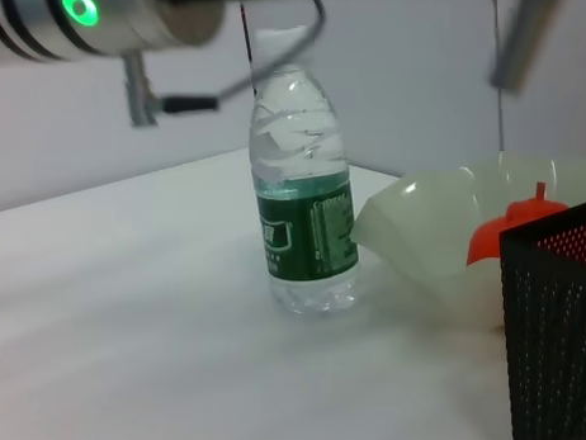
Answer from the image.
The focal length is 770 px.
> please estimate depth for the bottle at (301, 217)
45.9 centimetres
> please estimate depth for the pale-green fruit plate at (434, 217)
54.4 centimetres
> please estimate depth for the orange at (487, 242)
44.1 centimetres
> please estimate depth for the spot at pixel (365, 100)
76.7 centimetres
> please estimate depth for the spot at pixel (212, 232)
66.9 centimetres
